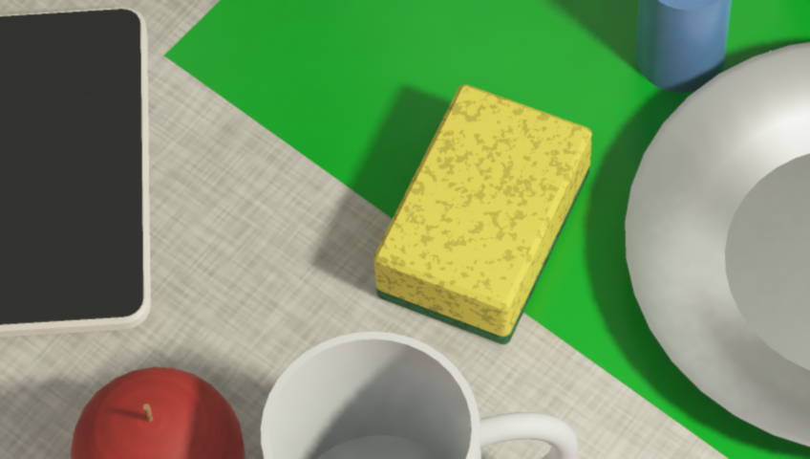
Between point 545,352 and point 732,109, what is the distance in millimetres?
128

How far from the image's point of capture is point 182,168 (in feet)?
3.946

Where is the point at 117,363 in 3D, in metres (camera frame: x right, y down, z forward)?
(-0.114, 0.053, 1.160)

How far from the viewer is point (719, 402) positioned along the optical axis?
111.8 cm

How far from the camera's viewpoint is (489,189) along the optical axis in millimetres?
1155

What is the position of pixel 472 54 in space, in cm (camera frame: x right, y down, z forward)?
(2.8, -7.3, 122.5)

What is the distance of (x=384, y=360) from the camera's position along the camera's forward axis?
1.080 m

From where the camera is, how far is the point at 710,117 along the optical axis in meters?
1.185

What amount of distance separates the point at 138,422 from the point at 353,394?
8.3cm

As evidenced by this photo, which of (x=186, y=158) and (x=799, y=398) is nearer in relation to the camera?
(x=799, y=398)

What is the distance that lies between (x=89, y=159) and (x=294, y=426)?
0.171m

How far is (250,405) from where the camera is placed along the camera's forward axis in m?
1.149

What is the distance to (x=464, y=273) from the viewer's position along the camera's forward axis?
1.137 metres

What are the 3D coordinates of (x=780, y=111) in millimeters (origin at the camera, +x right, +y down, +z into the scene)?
(153, -48, 1193)

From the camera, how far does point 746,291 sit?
1.162 metres

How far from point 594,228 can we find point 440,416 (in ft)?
0.413

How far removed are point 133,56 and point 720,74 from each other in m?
0.244

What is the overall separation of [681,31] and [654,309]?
4.57 inches

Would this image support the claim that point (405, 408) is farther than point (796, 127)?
No

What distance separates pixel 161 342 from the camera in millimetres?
1164
